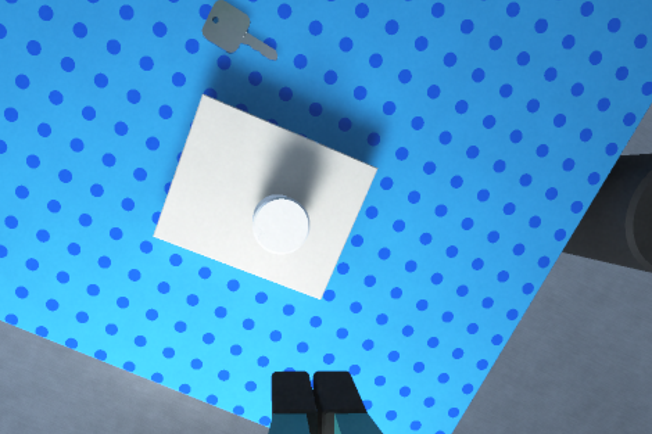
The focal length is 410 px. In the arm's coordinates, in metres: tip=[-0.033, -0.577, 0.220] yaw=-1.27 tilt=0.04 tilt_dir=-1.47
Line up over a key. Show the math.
Key: at (233, 31)
Spot straight below the gripper: (272, 258)
Gap right in the picture ~ -0.023 m
Gap up in the picture ~ 0.146 m
Picture right, in the arm's axes = (cos(yaw), sin(yaw)) = (cos(-1.27), sin(-1.27)) = (0.296, -0.955)
Picture up, in the arm's axes = (-sin(yaw), cos(yaw)) = (0.955, 0.296)
Move = gap right * picture right + gap up * picture up = -0.023 * (0.296, -0.955) + 0.146 * (0.955, 0.296) = (0.133, 0.065) m
New position = tip + move = (-0.033, -0.577) + (0.133, 0.065) = (0.100, -0.512) m
Distance to move = sqrt(0.133**2 + 0.065**2) = 0.148 m
Lined up before the move (within 0.02 m)? 0.148 >= 0.02, so no
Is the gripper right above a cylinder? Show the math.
Cylinder: at (280, 223)
Spot straight below the gripper: (272, 258)
Gap right in the picture ~ 0.003 m
Gap up in the picture ~ 0.026 m
Picture right, in the arm's axes = (cos(yaw), sin(yaw)) = (cos(-1.27), sin(-1.27)) = (0.296, -0.955)
Picture up, in the arm's axes = (-sin(yaw), cos(yaw)) = (0.955, 0.296)
Move = gap right * picture right + gap up * picture up = 0.003 * (0.296, -0.955) + 0.026 * (0.955, 0.296) = (0.026, 0.005) m
New position = tip + move = (-0.033, -0.577) + (0.026, 0.005) = (-0.007, -0.572) m
Distance to move = sqrt(0.026**2 + 0.005**2) = 0.026 m
Lined up (within 0.02 m)? 0.026 >= 0.02, so no
